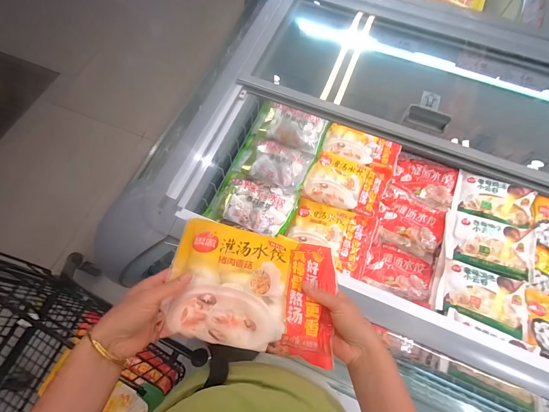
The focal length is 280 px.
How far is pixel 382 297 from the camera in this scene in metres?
0.46

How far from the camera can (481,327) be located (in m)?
0.72

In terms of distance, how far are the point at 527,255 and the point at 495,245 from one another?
93 mm

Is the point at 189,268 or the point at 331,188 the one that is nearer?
the point at 189,268

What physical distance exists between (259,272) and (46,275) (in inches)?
33.43

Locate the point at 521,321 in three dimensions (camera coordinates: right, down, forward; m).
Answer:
(0.659, 0.308, 0.759)

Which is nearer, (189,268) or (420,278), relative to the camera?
(189,268)

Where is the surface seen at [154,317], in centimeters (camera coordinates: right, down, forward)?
(-15.4, 14.3, 36.7)

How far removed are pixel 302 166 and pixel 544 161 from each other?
28.29 inches

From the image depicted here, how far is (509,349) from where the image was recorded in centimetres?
43.5

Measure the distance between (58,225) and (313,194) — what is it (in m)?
1.37

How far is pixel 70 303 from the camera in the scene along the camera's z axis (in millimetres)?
905

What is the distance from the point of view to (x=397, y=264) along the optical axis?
876 millimetres

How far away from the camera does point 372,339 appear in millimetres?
365

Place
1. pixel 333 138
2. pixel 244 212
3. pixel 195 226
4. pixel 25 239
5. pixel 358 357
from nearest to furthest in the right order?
pixel 358 357 → pixel 195 226 → pixel 244 212 → pixel 333 138 → pixel 25 239

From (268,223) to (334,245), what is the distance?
192mm

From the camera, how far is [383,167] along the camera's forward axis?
87.8 centimetres

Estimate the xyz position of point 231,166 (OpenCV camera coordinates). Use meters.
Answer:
(-0.130, -0.118, 0.860)

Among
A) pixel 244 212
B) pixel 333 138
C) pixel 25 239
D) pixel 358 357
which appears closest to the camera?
pixel 358 357

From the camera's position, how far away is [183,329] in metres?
0.35

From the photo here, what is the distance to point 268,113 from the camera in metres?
0.96

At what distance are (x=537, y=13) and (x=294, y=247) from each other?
917 mm

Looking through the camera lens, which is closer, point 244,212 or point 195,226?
point 195,226
